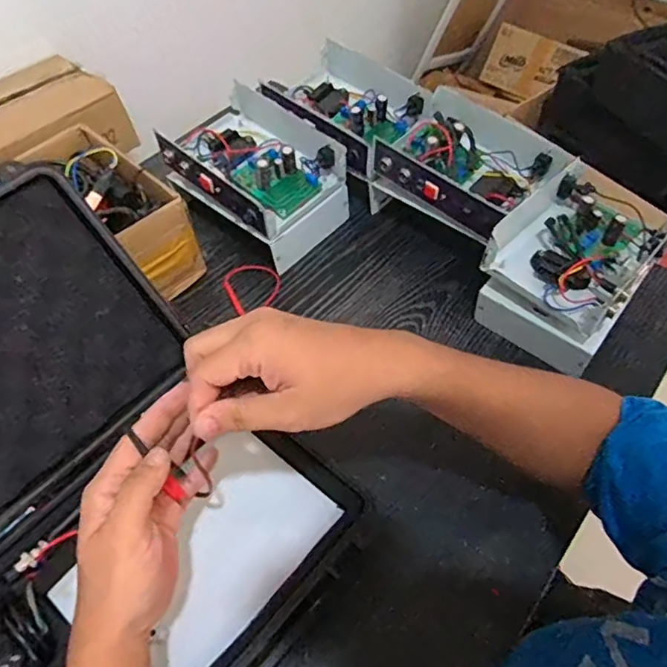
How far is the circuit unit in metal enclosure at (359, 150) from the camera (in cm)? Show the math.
Endpoints: (258, 83), (377, 212)
True size ≈ 25.3 cm
Apparent size = √((377 - 258)² + (212 - 83)²) = 176 px
Focal length ≈ 560 px
Depth = focal length × true size / apparent size = 560 × 25.3 / 176 = 80.5 cm
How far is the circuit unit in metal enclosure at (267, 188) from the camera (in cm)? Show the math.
Endpoints: (154, 129), (307, 254)
True size ≈ 26.5 cm
Apparent size = √((307 - 154)² + (254 - 129)²) = 198 px
Depth = focal length × true size / apparent size = 560 × 26.5 / 198 = 74.9 cm
